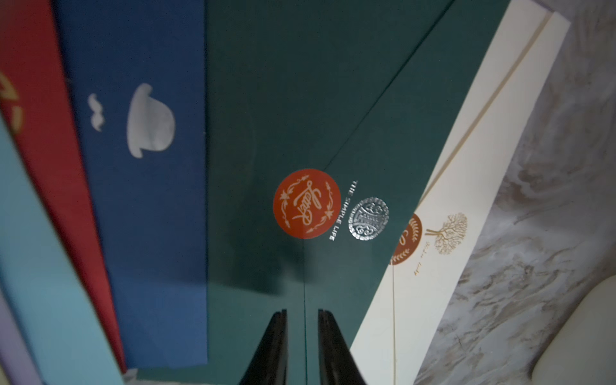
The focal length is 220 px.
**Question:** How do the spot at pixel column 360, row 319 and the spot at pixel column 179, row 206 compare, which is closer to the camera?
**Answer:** The spot at pixel column 179, row 206.

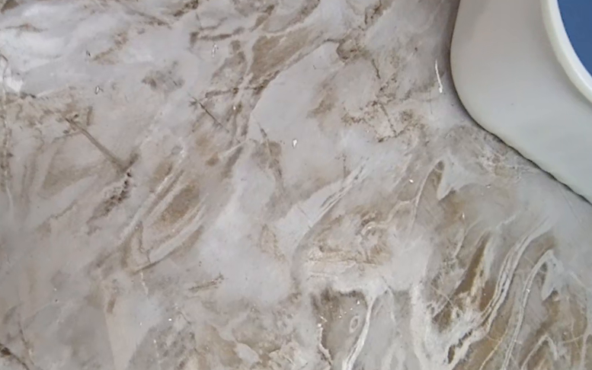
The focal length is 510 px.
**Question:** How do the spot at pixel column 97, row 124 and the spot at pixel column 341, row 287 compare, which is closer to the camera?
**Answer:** The spot at pixel column 97, row 124.

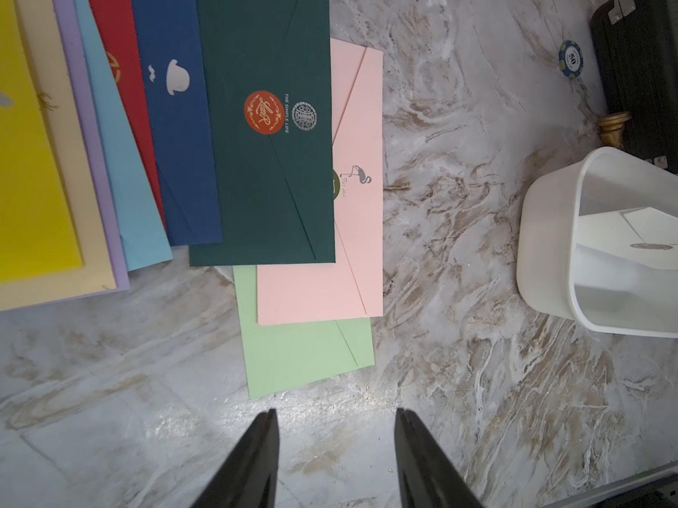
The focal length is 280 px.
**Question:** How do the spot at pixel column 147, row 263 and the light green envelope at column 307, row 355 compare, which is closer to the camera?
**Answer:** The spot at pixel column 147, row 263.

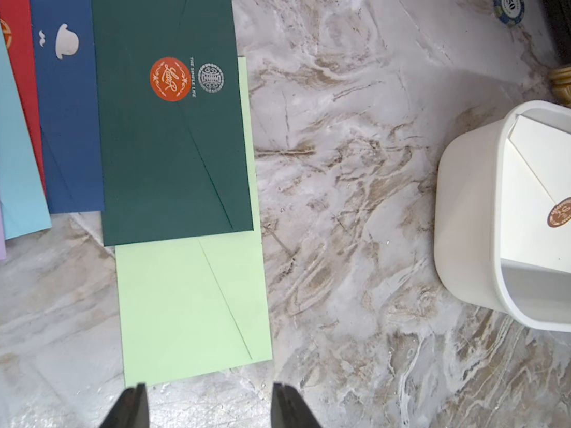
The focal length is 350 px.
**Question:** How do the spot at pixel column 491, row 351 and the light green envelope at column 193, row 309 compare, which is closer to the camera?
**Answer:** The light green envelope at column 193, row 309.

